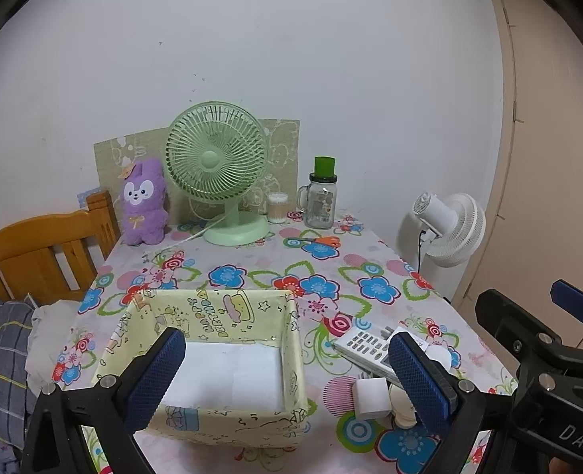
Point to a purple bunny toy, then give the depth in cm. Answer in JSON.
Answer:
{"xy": [143, 202], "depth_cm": 52.3}

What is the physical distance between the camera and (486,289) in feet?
3.307

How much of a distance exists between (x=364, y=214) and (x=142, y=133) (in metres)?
0.755

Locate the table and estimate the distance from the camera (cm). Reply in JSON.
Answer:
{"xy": [243, 276], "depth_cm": 45.4}

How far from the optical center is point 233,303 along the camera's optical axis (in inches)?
10.74

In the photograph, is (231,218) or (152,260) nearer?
(152,260)

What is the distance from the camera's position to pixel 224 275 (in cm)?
45.5

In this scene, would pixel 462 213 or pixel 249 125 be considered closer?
pixel 249 125

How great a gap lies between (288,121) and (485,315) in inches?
26.30

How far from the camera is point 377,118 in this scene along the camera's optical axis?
27.34 inches

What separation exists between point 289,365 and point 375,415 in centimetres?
12.3

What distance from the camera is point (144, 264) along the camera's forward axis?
1.572 ft

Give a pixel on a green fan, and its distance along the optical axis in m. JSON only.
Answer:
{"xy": [219, 172], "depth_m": 0.444}

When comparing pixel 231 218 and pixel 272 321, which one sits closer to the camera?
pixel 272 321

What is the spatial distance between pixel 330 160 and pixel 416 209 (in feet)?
1.291

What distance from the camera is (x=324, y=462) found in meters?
0.168

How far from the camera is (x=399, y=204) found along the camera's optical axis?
870 millimetres

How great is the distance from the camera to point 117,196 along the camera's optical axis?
57.3cm

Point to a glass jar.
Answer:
(321, 198)

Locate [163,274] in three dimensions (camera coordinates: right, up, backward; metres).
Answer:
(-0.262, -0.073, -0.449)

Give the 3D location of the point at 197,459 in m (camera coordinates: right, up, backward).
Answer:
(-0.097, -0.226, -0.159)

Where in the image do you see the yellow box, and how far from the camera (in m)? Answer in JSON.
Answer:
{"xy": [219, 312], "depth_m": 0.276}
